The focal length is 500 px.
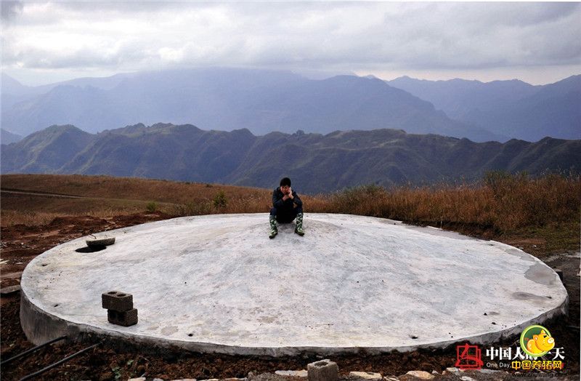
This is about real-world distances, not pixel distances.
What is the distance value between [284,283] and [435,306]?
1.90m

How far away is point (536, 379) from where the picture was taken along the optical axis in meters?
4.90

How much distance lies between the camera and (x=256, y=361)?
16.7 feet

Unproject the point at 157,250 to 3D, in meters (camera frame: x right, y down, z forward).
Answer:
(-2.13, 0.96, 8.01)

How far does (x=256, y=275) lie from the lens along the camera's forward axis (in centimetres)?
659

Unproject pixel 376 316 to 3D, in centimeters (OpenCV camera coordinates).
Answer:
(101, 148, 588)

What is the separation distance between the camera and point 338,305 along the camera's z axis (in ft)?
19.9

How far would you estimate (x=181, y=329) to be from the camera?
5.55 meters

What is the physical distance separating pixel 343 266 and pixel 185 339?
2515 mm

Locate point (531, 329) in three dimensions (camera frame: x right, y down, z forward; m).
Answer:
(2.76, 1.59, 5.76)

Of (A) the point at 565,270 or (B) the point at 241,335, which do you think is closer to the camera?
(B) the point at 241,335

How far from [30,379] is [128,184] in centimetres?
3452

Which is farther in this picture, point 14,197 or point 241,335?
point 14,197

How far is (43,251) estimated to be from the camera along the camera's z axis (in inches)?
429

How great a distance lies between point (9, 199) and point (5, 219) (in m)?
16.3

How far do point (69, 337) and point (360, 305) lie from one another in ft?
11.2

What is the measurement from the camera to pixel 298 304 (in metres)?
6.01

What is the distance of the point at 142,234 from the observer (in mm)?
9727

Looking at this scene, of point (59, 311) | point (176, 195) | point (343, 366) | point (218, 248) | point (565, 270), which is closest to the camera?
point (343, 366)

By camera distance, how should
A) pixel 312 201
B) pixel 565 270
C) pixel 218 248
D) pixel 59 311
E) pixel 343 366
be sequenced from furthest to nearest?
pixel 312 201
pixel 565 270
pixel 218 248
pixel 59 311
pixel 343 366

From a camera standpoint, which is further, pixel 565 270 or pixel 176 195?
pixel 176 195

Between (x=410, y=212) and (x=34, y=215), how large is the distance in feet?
59.5

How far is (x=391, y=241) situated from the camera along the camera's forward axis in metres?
8.10
